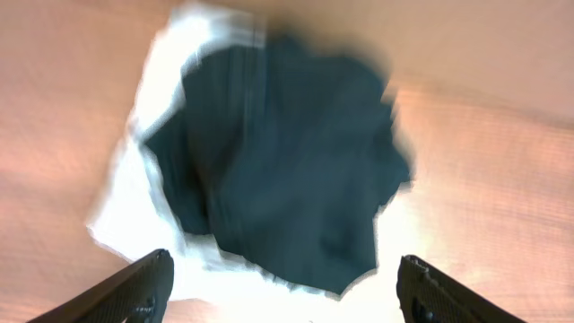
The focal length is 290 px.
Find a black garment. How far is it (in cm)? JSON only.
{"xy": [283, 166], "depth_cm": 23.6}
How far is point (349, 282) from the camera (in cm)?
23.0
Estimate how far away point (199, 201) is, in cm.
24.4
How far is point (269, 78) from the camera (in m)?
0.261
